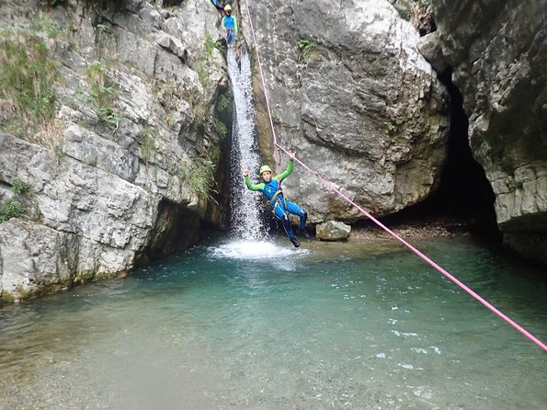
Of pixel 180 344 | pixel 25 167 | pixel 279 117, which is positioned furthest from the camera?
pixel 279 117

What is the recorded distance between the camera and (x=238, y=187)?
11489 mm

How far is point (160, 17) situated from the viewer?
369 inches

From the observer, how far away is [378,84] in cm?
934

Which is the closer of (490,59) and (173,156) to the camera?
(490,59)

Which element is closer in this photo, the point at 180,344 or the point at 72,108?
the point at 180,344

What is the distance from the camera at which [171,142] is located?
853 centimetres

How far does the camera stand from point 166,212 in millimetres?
8460

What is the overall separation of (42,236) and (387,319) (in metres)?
6.13

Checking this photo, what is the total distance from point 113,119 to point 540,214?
28.3ft

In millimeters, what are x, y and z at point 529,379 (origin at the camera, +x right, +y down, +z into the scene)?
(2749, 1870, 3708)

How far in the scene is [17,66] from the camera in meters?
6.46

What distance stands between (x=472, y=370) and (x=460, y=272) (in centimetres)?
382

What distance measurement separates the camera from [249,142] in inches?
452

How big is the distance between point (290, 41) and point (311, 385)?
9739 mm

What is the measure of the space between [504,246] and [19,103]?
37.6 feet

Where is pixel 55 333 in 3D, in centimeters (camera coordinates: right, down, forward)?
(-307, 181, 464)

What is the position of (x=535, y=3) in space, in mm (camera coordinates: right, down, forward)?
(3601, -2778, 4756)

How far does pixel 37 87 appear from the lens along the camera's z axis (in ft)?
21.8

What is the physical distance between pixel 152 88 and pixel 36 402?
23.7 ft

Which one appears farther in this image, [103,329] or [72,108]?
[72,108]

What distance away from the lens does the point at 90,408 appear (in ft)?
10.7

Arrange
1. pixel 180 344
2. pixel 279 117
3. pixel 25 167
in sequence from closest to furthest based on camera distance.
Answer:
pixel 180 344 < pixel 25 167 < pixel 279 117
